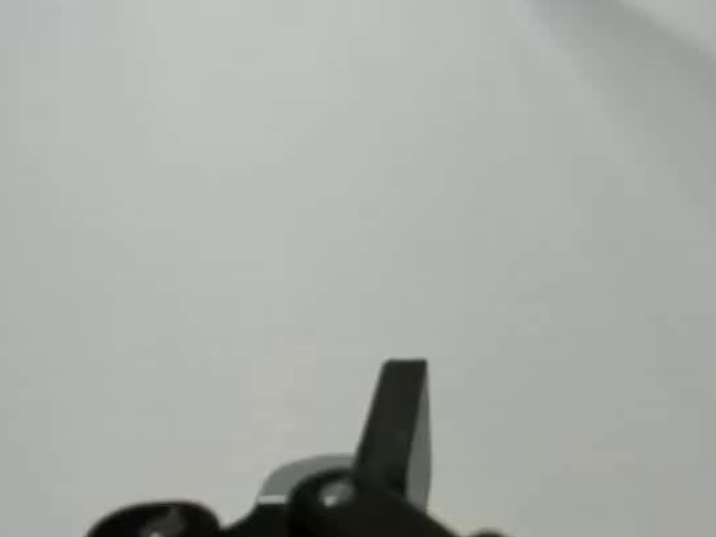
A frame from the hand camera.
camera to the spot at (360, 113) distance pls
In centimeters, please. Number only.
36.3
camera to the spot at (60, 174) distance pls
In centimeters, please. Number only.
40.5
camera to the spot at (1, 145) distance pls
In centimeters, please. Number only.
41.3
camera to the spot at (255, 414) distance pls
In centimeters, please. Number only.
38.4
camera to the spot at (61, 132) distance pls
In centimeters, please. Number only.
40.4
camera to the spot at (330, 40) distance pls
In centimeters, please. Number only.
36.5
